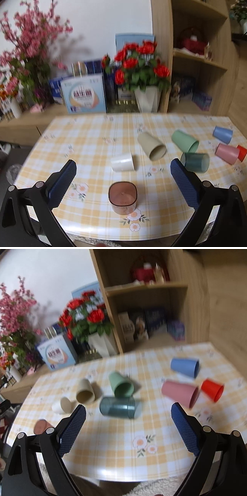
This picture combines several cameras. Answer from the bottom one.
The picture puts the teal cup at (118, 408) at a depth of 31.2 centimetres.
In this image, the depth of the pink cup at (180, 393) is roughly 29.7 centimetres.
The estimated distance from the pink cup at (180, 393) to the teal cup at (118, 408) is 17.7 centimetres.
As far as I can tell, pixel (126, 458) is 24.0 centimetres from the camera.
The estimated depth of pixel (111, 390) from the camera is 45.7 centimetres.
